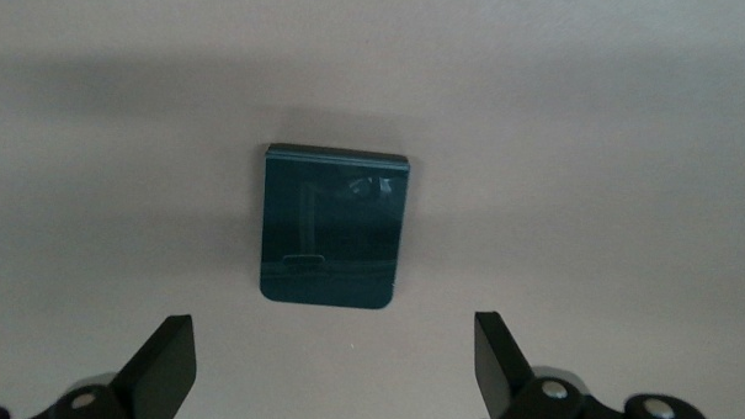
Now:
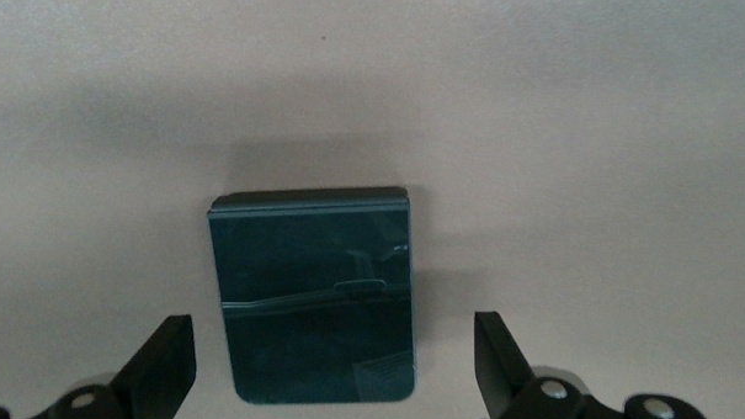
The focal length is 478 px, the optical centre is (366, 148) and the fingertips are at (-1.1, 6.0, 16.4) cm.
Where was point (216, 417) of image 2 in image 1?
[241, 306]
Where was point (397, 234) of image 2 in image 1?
[397, 187]
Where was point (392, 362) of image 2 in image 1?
[379, 279]
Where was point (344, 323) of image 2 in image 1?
[348, 247]
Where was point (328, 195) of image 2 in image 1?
[350, 154]
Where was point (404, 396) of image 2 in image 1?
[382, 305]
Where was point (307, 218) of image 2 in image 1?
[334, 167]
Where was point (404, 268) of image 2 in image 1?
[398, 212]
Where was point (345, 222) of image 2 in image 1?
[361, 173]
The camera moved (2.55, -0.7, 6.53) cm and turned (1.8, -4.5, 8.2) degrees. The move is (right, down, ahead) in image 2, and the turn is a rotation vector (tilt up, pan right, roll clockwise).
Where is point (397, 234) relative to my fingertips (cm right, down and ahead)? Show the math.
In image 1: (397, 187)
Lens distortion: small
With the camera's turn undone = (397, 187) rotated by (-1.8, 4.5, -8.2) degrees = (441, 195)
Disparity in x = 441 - 397 = 44 px
Pixels from centre = 441 - 366 = 75 px
Depth = (focal length · move right - pixels from centre · move ahead) / disparity = (478 · 2.55 - 75 · 6.53) / 44 = (1218.9 - 489.75) / 44 = 729.15 / 44 = 16.6 cm
Right of the camera = (x - centre x) · depth / focal length = (397 - 366) · 16.6 / 478 = 1.1 cm
Down from the camera = (y - centre y) · depth / focal length = (234 - 148) · 16.6 / 478 = 3.0 cm
From the fingertips = (right, down, depth) - fingertips = (1.1, 3.0, 16.6) - (-1.1, 6.0, 16.4) = (2.2, -3.0, 0.2) cm
Would closing now pinch that exact spot? no
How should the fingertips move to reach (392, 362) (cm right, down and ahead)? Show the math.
In image 1: (379, 279)
Lens distortion: small
With the camera's turn undone = (379, 279) rotated by (-1.8, 4.5, -8.2) degrees = (437, 290)
Disparity in y = 290 - 362 = -72 px
Pixels from centre = 290 - 148 = 142 px
Depth = (focal length · move down - pixels from centre · move ahead) / disparity = (478 · (-0.7) - 142 · 6.53) / (-72) = (-334.6 - 927.26) / (-72) = -1261.86 / (-72) = 17.5 cm
Right of the camera = (x - centre x) · depth / focal length = (392 - 366) · 17.5 / 478 = 1.0 cm
Down from the camera = (y - centre y) · depth / focal length = (362 - 148) · 17.5 / 478 = 7.8 cm
From the fingertips = (right, down, depth) - fingertips = (1.0, 7.8, 17.5) - (-1.1, 6.0, 16.4) = (2.1, 1.8, 1.1) cm
Would closing now pinch that exact spot? no
